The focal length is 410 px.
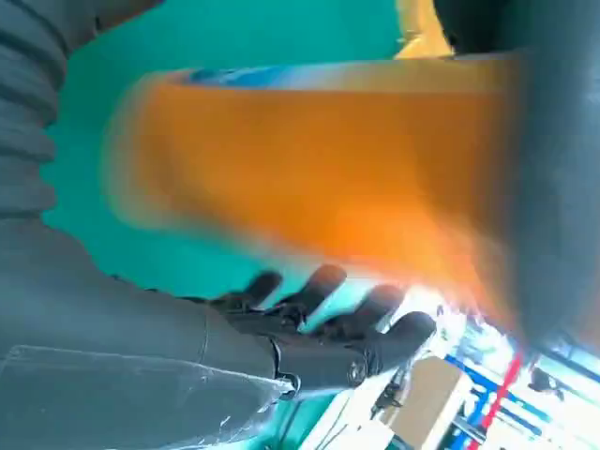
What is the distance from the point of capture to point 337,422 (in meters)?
0.770

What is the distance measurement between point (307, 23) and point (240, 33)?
73 mm

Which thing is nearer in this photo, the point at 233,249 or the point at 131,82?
the point at 131,82

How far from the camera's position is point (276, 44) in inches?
13.26

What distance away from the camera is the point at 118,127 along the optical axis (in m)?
0.275

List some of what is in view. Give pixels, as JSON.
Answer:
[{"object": "blurred bottle", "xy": [309, 159]}]

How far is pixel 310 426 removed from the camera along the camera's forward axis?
2.266 ft

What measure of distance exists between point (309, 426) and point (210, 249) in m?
0.457

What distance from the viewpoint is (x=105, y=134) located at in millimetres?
271

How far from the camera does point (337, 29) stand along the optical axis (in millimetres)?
378

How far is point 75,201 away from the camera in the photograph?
27.5cm

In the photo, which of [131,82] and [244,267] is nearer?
[131,82]

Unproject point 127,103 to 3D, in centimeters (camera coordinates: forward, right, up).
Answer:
(27.2, -11.2, 7.9)

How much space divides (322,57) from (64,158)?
0.235m

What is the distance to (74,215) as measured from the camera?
27.8 cm

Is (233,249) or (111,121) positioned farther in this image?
(233,249)

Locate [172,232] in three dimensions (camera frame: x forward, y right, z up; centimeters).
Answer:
(34.0, -10.3, -0.6)

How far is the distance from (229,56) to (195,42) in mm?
30
